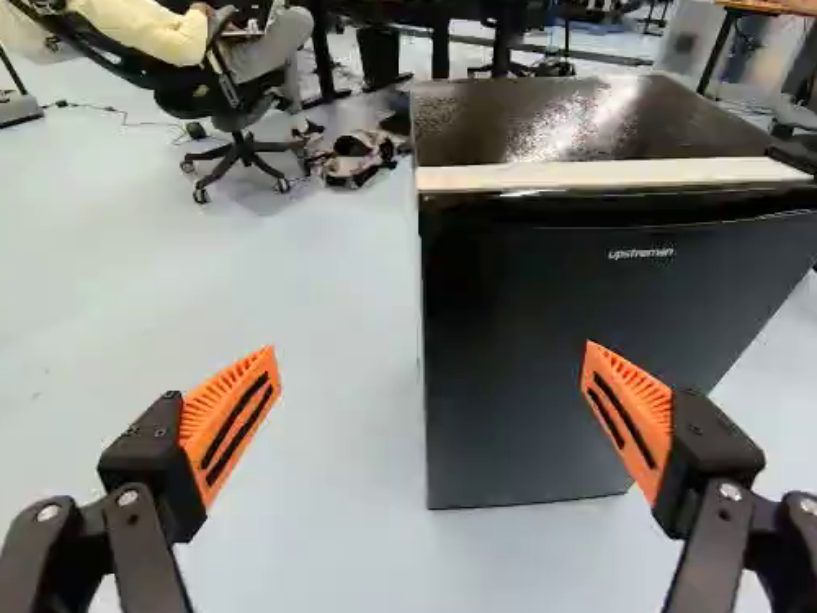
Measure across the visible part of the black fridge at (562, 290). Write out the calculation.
Physical span ≈ 45.6 cm
Edge pixels: (421, 295), (797, 282)
Span in pixels = √((797 − 421)² + (295 − 282)²) = 376 px
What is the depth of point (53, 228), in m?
1.831
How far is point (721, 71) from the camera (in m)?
2.912
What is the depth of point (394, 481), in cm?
92.1
